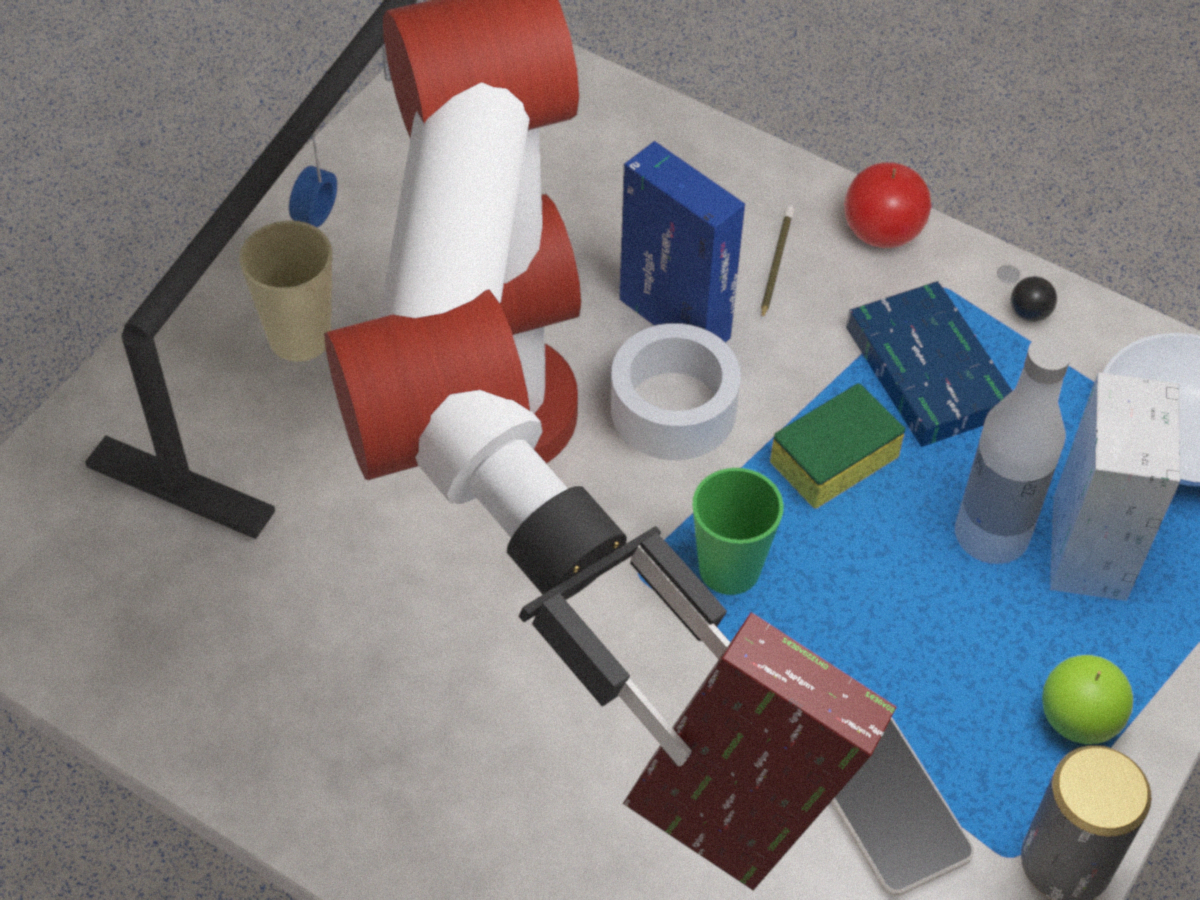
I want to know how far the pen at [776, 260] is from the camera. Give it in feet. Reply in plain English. The estimated depth of the pen at [776, 260] from the camera is 5.7 ft.
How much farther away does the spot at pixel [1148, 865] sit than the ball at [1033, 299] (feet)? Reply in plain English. From the camera, the spot at pixel [1148, 865] is more distant than the ball at [1033, 299] by 1.5 ft.
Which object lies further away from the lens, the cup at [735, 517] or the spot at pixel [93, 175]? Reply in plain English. Of the cup at [735, 517] and the spot at pixel [93, 175], the one with the larger depth is the spot at pixel [93, 175].
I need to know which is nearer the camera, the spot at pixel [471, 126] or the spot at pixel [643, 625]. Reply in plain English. Comparing the spot at pixel [471, 126] and the spot at pixel [643, 625], the smaller distance from the camera belongs to the spot at pixel [471, 126].
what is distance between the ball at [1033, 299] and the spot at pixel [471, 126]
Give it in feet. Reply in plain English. From the ball at [1033, 299] to the spot at pixel [471, 126] it is 2.0 ft.
